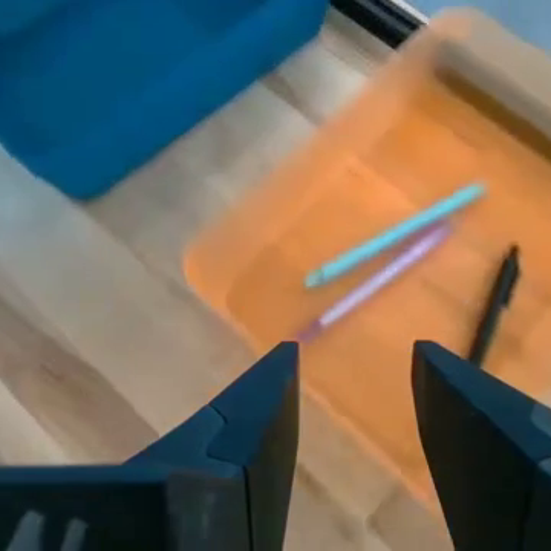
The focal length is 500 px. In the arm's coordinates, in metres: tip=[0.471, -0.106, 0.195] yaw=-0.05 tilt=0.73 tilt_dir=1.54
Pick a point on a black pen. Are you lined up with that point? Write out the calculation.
Black pen: at (501, 291)
Going straight down, the gripper lands at: (340, 428)
Gap right in the image ≈ 0.105 m
Gap up in the image ≈ 0.085 m
Image right, in the arm's axes = (cos(yaw), sin(yaw)) = (cos(-0.05), sin(-0.05)) = (0.999, -0.050)
Image up, in the arm's axes = (-sin(yaw), cos(yaw)) = (0.050, 0.999)
Move = gap right × image right + gap up × image up = 0.105 × (0.999, -0.050) + 0.085 × (0.050, 0.999) = (0.109, 0.080) m
Goal = tip + move = (0.471, -0.106) + (0.109, 0.080) = (0.580, -0.026) m
Distance to move = √(0.109² + 0.080²) = 0.135 m
Lined up (within 0.02 m)? 0.135 ≥ 0.02, so no
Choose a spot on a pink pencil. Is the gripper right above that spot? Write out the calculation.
Pink pencil: at (440, 230)
Going straight down, the gripper lands at: (340, 428)
Gap right in the image ≈ 0.069 m
Gap up in the image ≈ 0.130 m
Image right, in the arm's axes = (cos(yaw), sin(yaw)) = (cos(-0.05), sin(-0.05)) = (0.999, -0.050)
Image up, in the arm's axes = (-sin(yaw), cos(yaw)) = (0.050, 0.999)
Move = gap right × image right + gap up × image up = 0.069 × (0.999, -0.050) + 0.130 × (0.050, 0.999) = (0.075, 0.126) m
Goal = tip + move = (0.471, -0.106) + (0.075, 0.126) = (0.546, 0.020) m
Distance to move = √(0.075² + 0.126²) = 0.147 m
Lined up (within 0.02 m)? 0.147 ≥ 0.02, so no
